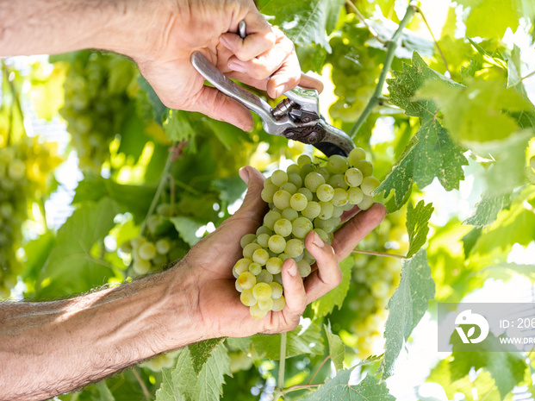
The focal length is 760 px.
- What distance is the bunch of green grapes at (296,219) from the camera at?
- Its depth is about 62.4cm.
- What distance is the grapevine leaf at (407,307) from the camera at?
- Its depth is about 67.3cm.
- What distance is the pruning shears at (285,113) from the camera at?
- Its depth is about 64.4cm.
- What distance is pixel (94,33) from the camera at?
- Its depth is about 57.3cm.
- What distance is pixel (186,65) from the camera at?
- Its depth is about 64.6cm.
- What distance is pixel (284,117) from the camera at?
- Its depth is about 64.6cm.
